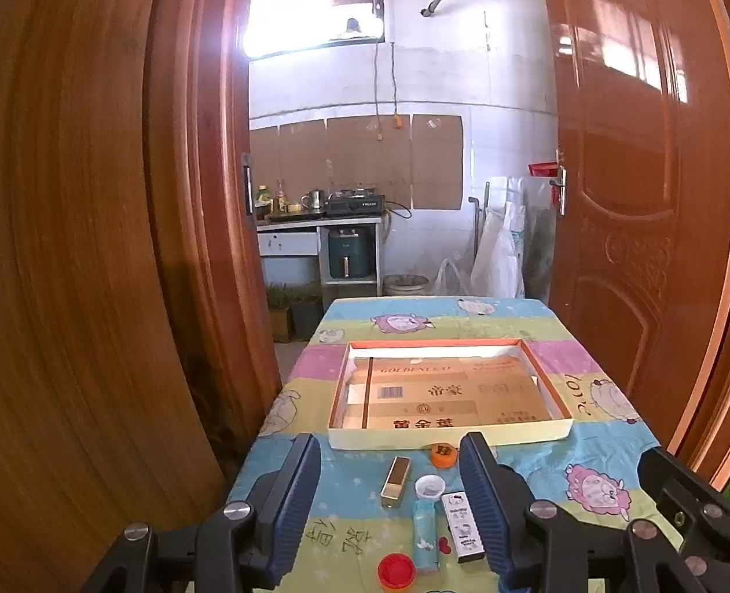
Hey, which is nearer the camera, point (x=502, y=556) or point (x=278, y=261)? Answer: point (x=502, y=556)
Which is closer to where the photo was taken from, point (x=481, y=361) or point (x=262, y=513)? Answer: point (x=262, y=513)
Check whether point (x=371, y=306) lies at a greater depth than point (x=600, y=449). (yes/no) Answer: yes
So how far away from us is point (x=252, y=427) in this picture, in m? Answer: 0.436 m
What's the 3D distance point (x=502, y=556) to point (x=278, y=261), in m? Answer: 2.423 m
Estimate the true distance between point (x=371, y=306) and point (x=262, y=513). (in m) Answer: 0.787 m
